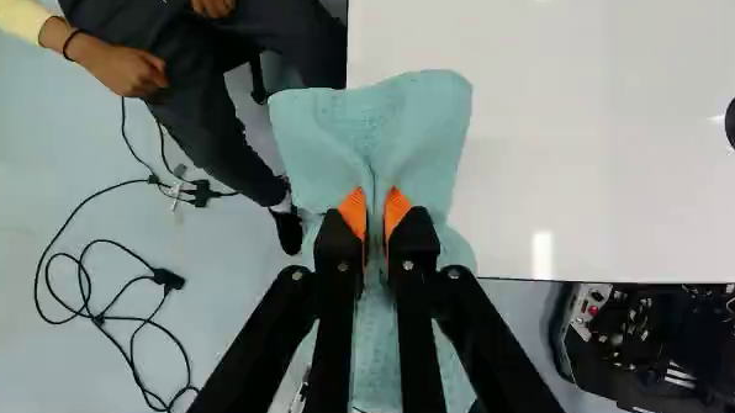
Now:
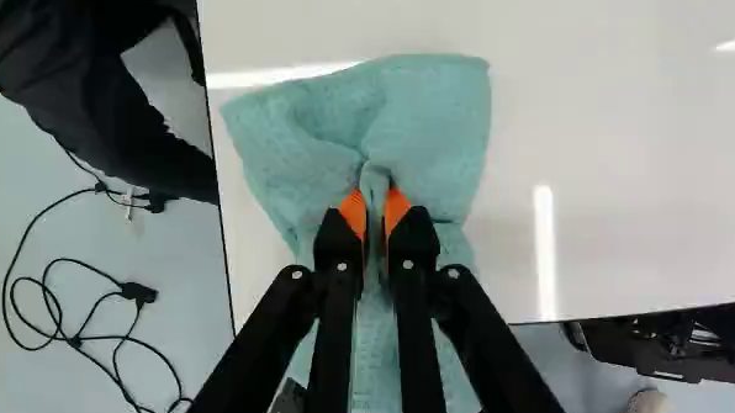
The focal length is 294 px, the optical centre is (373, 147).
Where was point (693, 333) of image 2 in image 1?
[669, 372]
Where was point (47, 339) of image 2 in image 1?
[72, 314]
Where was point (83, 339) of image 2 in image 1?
[106, 318]
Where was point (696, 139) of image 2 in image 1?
[623, 178]
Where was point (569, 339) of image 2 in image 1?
[555, 366]
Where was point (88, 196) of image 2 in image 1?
[139, 186]
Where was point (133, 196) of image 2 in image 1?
[181, 190]
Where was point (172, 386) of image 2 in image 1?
[181, 373]
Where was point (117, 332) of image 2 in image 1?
[140, 314]
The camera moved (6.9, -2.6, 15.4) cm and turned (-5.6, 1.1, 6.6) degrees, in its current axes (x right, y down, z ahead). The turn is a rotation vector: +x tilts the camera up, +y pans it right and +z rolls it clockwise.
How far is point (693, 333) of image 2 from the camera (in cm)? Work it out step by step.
In image 1: (669, 372)
Lens distortion: too large to triangulate
Depth by eye ≈ 77.3 cm
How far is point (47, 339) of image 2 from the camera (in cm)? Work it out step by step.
In image 1: (72, 314)
Lens distortion: too large to triangulate
Depth by eye ≈ 112.0 cm
